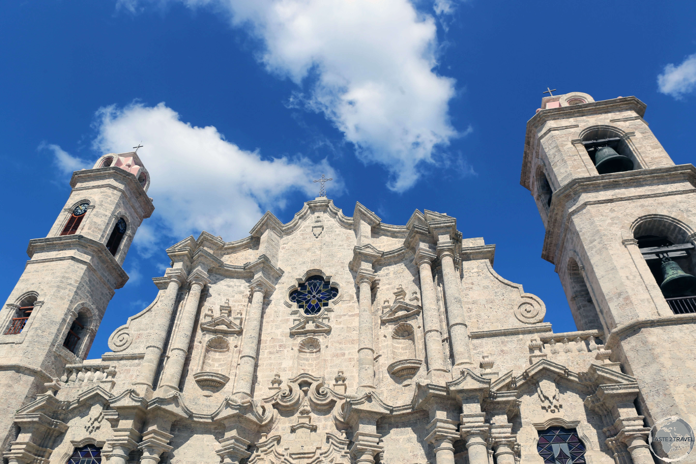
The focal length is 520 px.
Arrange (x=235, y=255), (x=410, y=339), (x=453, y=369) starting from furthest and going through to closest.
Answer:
(x=235, y=255), (x=410, y=339), (x=453, y=369)

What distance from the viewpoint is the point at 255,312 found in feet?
55.6

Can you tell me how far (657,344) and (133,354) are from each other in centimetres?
1456

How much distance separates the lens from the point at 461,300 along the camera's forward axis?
49.8 ft

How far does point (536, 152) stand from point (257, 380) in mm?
13275

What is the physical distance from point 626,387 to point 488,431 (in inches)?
129

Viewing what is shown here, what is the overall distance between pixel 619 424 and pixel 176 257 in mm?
14060

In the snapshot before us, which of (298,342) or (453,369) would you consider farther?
(298,342)

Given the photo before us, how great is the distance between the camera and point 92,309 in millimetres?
18359

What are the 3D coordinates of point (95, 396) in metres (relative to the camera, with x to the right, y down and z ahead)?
(-7.29, 4.76, 15.00)

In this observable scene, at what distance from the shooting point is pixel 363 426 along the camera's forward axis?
13359mm

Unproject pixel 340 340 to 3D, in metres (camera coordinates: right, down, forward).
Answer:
(-0.22, 3.42, 16.34)

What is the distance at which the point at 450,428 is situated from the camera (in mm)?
12383

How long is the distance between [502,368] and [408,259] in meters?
5.00

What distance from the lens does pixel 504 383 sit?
41.9ft

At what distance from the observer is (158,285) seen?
18.3 metres

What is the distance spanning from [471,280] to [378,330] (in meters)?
3.39

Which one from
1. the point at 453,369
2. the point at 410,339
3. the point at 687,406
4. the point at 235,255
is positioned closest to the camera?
the point at 687,406

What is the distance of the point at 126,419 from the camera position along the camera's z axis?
44.9 feet

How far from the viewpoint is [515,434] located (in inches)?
494

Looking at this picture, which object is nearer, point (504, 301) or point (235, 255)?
point (504, 301)

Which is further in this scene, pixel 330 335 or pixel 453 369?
pixel 330 335

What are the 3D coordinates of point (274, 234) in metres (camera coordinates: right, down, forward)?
(-2.81, 0.09, 19.83)
